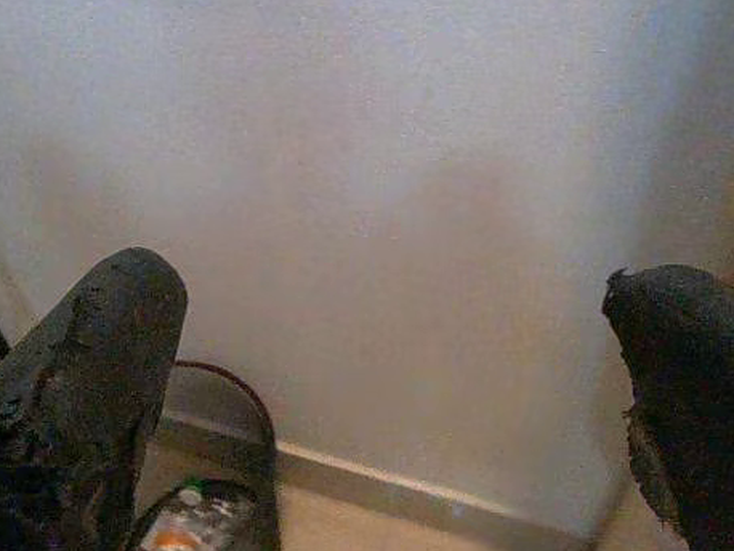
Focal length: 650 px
1. Could you estimate how far point (507, 276) is from the camera?
The camera is 54.1 centimetres from point (507, 276).
2. farther from camera: point (98, 176) than point (48, 39)?
yes
3. What depth does the camera see point (228, 521) at?
Roughly 80.6 centimetres from the viewpoint.
